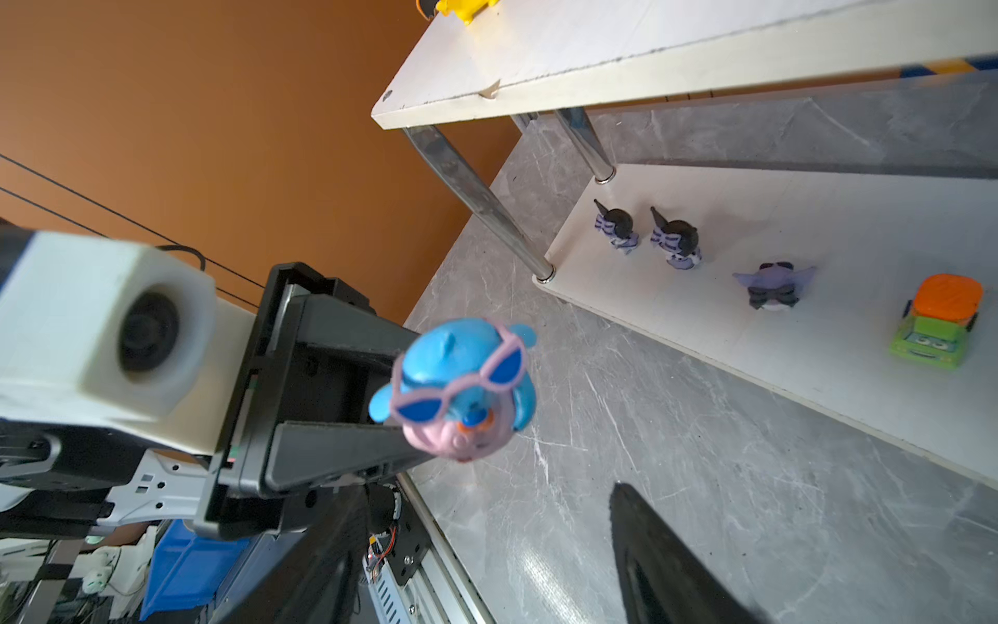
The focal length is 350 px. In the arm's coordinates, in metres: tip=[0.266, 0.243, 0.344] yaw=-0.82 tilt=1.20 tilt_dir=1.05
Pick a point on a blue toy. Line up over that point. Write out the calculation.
Blue toy: pixel (459, 369)
Spot straight below the gripper: (716, 560)
Gap right in the image ≈ 0.011 m, after correcting for the viewing angle (in raw pixels, the point is left of the landing spot)
Gap up in the image ≈ 0.023 m
Image right, in the arm's axes = (cos(yaw), sin(yaw)) = (cos(-0.82), sin(-0.82)) = (0.682, -0.731)
Image up, in the arm's axes = (-sin(yaw), cos(yaw)) = (0.731, 0.682)
Move = gap right × image right + gap up × image up = 0.011 × (0.682, -0.731) + 0.023 × (0.731, 0.682) = (0.024, 0.008) m
Goal = tip + move = (0.266, 0.243) + (0.024, 0.008) = (0.290, 0.251) m
Length of the move = √(0.024² + 0.008²) = 0.025 m
Lined up before the move (within 0.02 m)? 0.025 ≥ 0.02, so no
